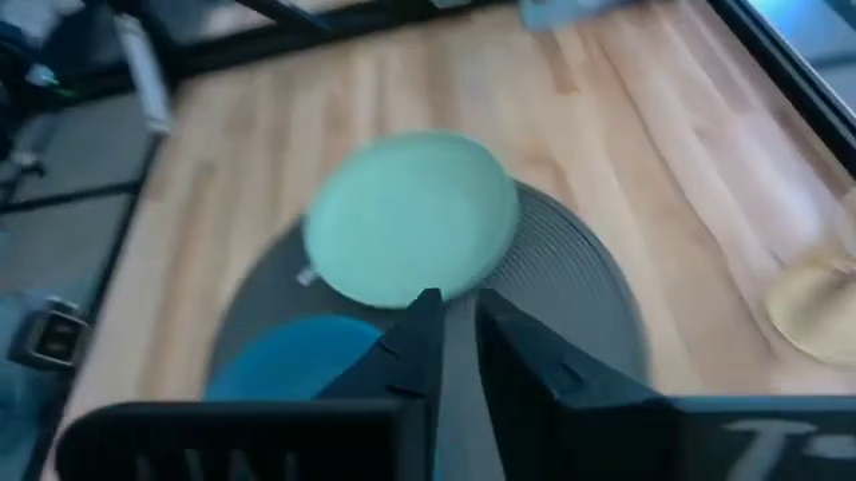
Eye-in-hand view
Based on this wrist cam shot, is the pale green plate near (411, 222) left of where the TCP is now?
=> Yes
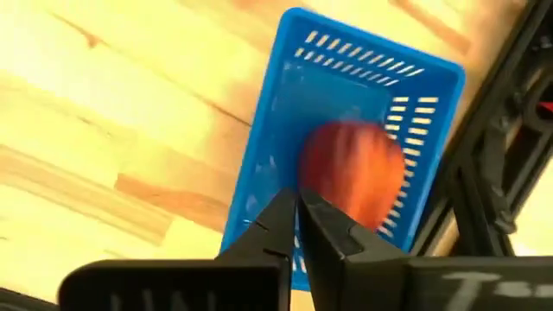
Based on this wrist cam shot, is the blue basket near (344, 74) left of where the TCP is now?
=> No
